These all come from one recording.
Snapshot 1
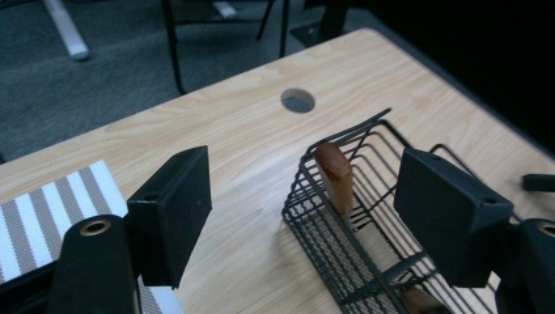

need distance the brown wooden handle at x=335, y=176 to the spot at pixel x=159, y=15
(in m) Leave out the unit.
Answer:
1.634
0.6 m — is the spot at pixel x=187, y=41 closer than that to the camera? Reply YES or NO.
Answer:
NO
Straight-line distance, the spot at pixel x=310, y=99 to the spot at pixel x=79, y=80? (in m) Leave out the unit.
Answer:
1.168
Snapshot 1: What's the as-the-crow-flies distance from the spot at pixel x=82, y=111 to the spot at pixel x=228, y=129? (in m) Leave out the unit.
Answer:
1.002
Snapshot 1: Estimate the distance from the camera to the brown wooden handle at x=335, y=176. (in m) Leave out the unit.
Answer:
0.185
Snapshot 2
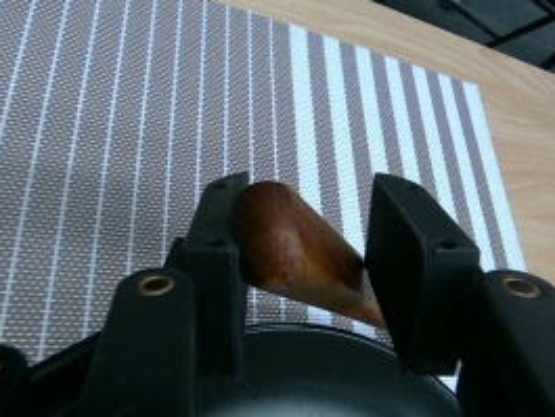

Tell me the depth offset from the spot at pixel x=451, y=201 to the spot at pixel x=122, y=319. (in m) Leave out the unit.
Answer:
-0.201
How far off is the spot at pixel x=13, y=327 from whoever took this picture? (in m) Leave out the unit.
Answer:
0.146
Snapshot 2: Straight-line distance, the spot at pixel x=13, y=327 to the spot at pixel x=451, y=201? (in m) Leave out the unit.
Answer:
0.224
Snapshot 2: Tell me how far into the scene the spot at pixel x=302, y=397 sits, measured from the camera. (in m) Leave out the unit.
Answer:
0.168
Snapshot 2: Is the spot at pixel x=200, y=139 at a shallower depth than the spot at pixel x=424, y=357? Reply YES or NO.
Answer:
NO
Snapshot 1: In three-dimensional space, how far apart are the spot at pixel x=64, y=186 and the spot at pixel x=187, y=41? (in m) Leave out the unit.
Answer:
1.272
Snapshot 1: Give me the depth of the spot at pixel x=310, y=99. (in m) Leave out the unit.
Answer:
0.409
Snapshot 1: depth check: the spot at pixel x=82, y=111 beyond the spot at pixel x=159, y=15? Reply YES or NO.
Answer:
NO
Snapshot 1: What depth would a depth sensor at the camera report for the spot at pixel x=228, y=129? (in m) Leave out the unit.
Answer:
0.356
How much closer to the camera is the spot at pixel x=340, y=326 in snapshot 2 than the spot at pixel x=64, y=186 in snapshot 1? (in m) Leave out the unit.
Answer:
0.088
